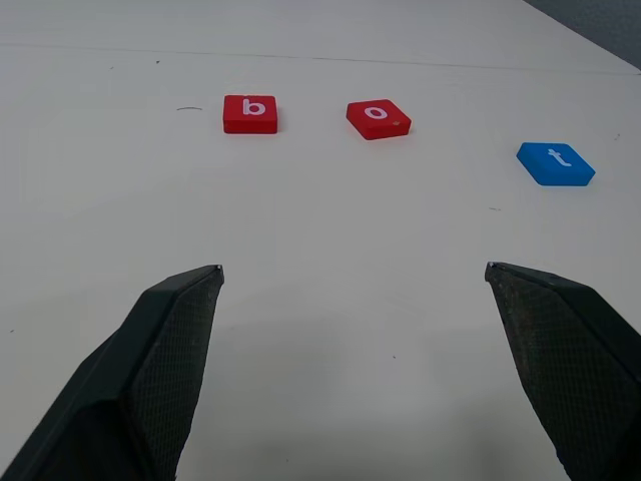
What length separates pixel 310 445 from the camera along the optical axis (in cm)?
12.2

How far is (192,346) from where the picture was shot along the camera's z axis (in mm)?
80

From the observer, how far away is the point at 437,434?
0.128 meters

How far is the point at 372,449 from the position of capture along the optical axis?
0.408ft

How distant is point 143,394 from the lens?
61 mm

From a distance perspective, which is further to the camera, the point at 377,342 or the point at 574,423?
the point at 377,342

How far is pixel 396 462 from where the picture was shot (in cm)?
12.2

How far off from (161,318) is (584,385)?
74mm

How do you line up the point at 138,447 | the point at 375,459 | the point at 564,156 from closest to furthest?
1. the point at 138,447
2. the point at 375,459
3. the point at 564,156

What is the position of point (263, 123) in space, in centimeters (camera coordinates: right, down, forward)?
(-3.2, -7.3, 24.7)

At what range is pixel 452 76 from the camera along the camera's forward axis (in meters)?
0.362

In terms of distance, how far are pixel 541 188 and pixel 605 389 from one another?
0.214 m

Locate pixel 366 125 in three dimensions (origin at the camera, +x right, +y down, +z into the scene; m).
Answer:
(0.033, -0.075, 0.258)

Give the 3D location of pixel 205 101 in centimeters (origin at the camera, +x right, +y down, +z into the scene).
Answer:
(-7.6, -9.7, 27.5)

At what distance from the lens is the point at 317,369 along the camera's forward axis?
5.52 inches

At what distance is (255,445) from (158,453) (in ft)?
0.195

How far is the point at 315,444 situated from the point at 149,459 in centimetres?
7.2

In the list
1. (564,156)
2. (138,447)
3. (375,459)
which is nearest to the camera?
(138,447)

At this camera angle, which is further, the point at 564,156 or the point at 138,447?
the point at 564,156

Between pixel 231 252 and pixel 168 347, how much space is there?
0.357ft

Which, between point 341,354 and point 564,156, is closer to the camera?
point 341,354

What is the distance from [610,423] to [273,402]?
0.093 metres

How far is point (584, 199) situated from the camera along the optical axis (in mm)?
242
